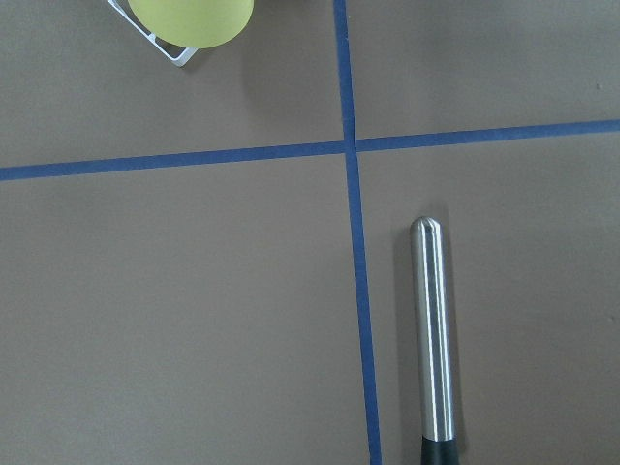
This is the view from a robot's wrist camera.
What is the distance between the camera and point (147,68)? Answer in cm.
The camera is 34.8 cm from point (147,68).
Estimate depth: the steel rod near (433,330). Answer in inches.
13.9 in or so.
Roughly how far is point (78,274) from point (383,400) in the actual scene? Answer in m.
Looks like 0.261 m.
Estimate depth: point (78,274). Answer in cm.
It's roughly 35.2 cm from the lens.
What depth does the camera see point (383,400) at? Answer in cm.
Maybe 36.4 cm.
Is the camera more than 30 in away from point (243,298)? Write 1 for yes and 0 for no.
0
